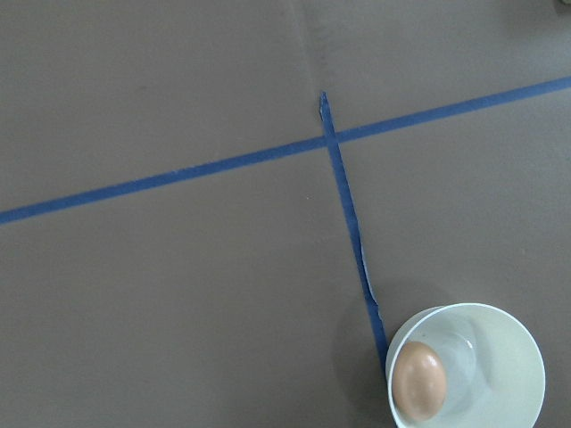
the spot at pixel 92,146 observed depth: 13 inches.
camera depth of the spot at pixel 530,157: 15 inches.
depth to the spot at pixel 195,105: 14 inches.
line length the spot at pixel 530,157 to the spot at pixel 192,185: 12 inches.
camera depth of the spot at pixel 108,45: 14 inches.
